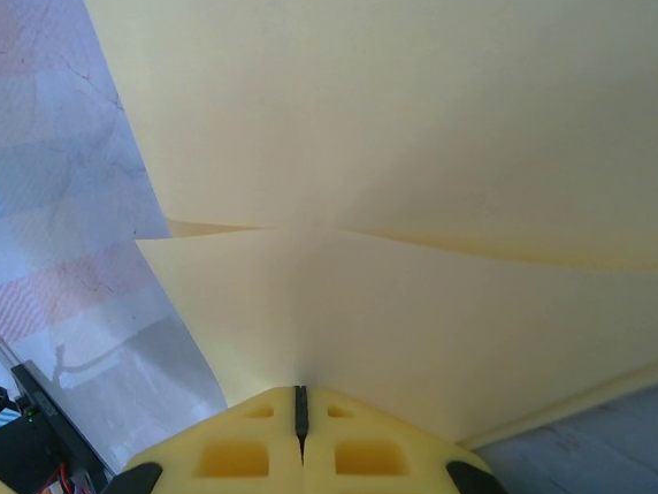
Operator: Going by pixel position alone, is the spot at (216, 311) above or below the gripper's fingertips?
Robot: above
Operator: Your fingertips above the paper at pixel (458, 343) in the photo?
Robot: no
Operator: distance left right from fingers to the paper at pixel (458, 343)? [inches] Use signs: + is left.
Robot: -0.8
